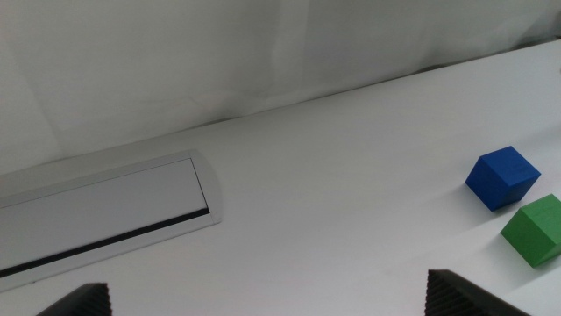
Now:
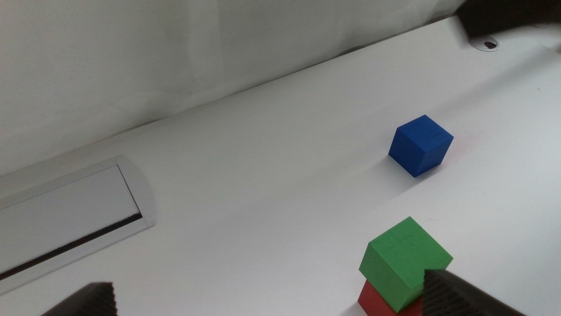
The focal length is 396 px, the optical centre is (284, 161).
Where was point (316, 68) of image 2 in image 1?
[394, 84]
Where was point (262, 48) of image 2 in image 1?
[342, 58]
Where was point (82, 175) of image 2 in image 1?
[157, 163]
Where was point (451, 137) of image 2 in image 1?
[538, 174]
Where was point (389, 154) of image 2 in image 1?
[466, 183]
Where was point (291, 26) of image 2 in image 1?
[374, 39]
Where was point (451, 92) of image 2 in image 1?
[539, 125]
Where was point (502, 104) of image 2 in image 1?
out of view
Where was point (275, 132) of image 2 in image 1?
[346, 145]
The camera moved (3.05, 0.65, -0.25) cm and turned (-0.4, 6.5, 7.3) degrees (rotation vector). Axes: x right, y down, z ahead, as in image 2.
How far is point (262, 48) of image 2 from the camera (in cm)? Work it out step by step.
Same point in image 1: (342, 58)
Lens distortion: small
With the camera's turn undone = (342, 58) rotated by (0.4, -6.5, -7.3) degrees = (283, 52)
Parallax in x = 283 - 262 = 21 px
Pixels from centre = 283 - 284 = -1 px
Depth = (focal length · move right - pixels from centre · move ahead) / parallax = (396 · 3.05 - (-1) · (-0.25)) / 21 = (1207.8 - 0.25) / 21 = 1207.55 / 21 = 57.5 cm
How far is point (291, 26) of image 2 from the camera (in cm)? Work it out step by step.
Same point in image 1: (374, 39)
Lens distortion: small
With the camera's turn undone = (374, 39) rotated by (0.4, -6.5, -7.3) degrees = (312, 31)
Parallax in x = 312 - 291 = 21 px
Pixels from centre = 312 - 284 = 28 px
Depth = (focal length · move right - pixels from centre · move ahead) / parallax = (396 · 3.05 - 28 · (-0.25)) / 21 = (1207.8 - (-7)) / 21 = 1214.8 / 21 = 57.8 cm
